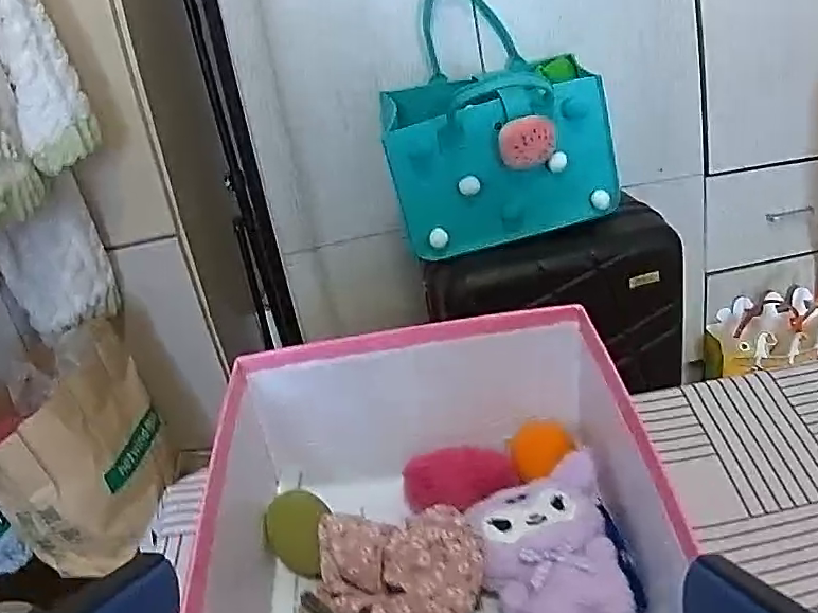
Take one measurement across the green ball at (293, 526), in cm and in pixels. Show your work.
Actual size ≈ 4.7 cm
Opposite edges: (287, 568), (300, 488)
Apparent size = √((300 - 287)² + (568 - 488)²) = 81 px
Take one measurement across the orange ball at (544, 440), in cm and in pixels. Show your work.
Actual size ≈ 3.8 cm
Opposite edges: (516, 469), (561, 424)
Apparent size = √((561 - 516)² + (469 - 424)²) = 64 px
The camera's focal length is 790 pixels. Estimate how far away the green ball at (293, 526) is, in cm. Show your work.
Depth = focal length · actual size / apparent size = 790 · 4.7 / 81 = 45.8 cm
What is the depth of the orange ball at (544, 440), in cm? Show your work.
Depth = focal length · actual size / apparent size = 790 · 3.8 / 64 = 46.9 cm
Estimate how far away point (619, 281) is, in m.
1.049
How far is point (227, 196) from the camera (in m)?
1.402
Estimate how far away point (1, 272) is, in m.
1.146
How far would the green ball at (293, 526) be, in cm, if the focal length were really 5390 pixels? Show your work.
Depth = focal length · actual size / apparent size = 5390 · 4.7 / 81 = 312.8 cm
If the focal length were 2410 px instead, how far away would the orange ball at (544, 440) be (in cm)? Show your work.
Depth = focal length · actual size / apparent size = 2410 · 3.8 / 64 = 143.1 cm
